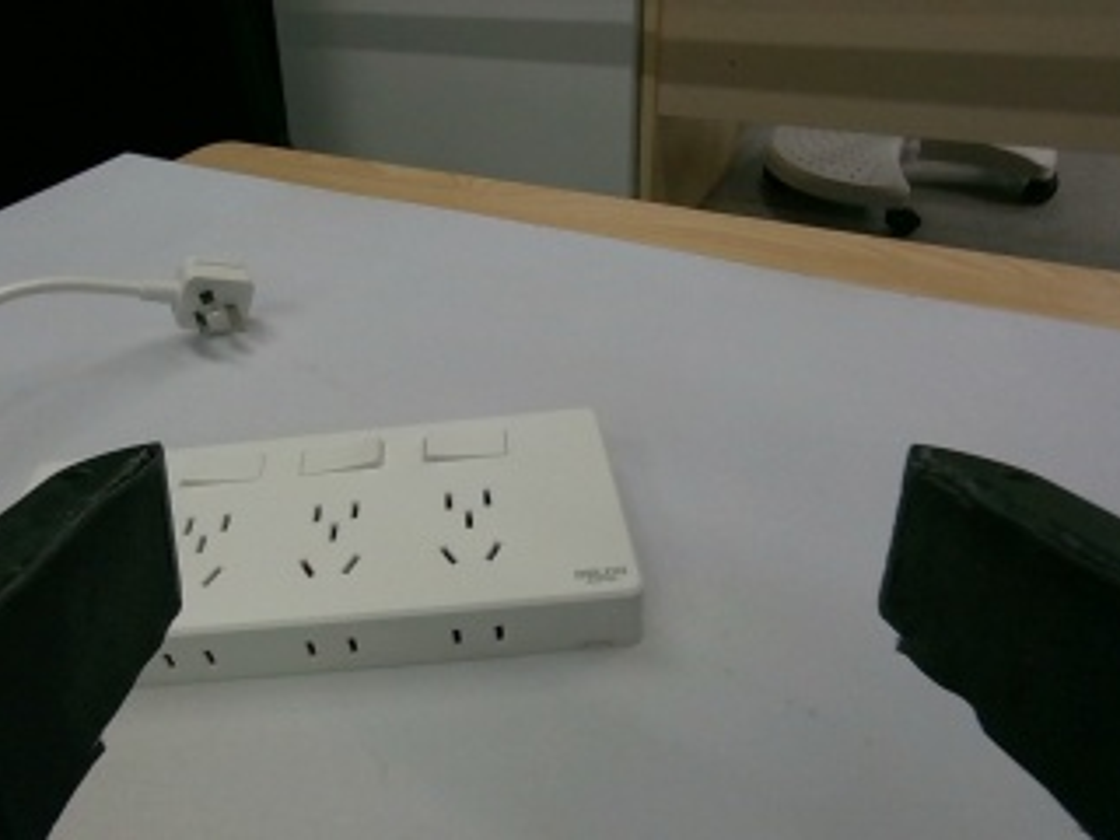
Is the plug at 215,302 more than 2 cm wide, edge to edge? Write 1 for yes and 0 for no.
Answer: 1
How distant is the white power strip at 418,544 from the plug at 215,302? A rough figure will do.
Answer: 20 cm
